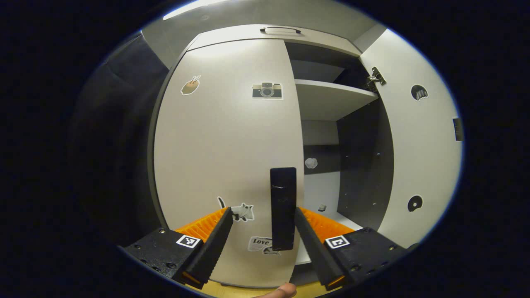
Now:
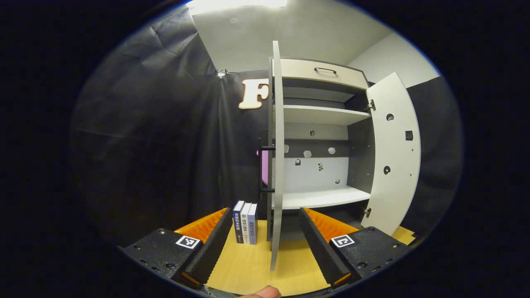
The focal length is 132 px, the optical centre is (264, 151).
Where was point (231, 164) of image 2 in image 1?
hidden
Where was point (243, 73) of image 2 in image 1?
hidden
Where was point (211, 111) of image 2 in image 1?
hidden
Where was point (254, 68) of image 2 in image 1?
hidden
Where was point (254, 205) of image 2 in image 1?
hidden
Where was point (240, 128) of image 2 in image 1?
hidden
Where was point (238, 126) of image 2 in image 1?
hidden
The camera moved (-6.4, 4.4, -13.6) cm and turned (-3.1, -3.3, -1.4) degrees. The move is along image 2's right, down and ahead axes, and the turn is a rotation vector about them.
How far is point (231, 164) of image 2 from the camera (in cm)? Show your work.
Same point in image 1: hidden, so can't triangulate
Depth by eye ≈ 99.9 cm
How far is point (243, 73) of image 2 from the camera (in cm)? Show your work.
Same point in image 1: hidden, so can't triangulate
Depth by eye ≈ 98.5 cm
